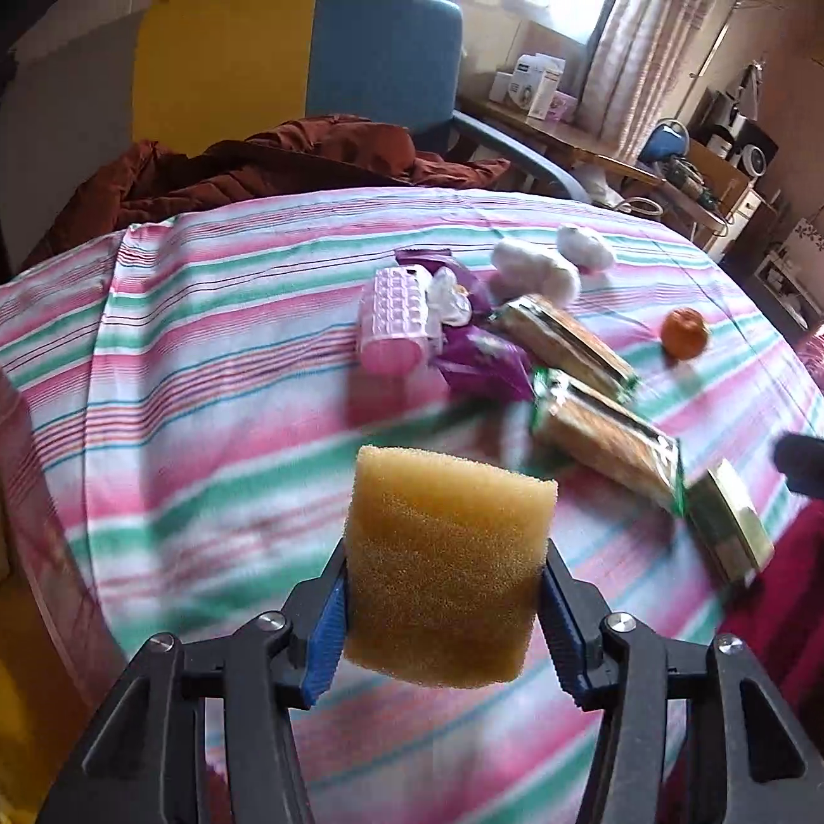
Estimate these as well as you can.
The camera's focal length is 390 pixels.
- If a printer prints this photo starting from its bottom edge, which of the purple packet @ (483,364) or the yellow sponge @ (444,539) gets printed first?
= the yellow sponge
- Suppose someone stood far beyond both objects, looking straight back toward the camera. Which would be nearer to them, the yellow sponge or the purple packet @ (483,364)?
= the purple packet
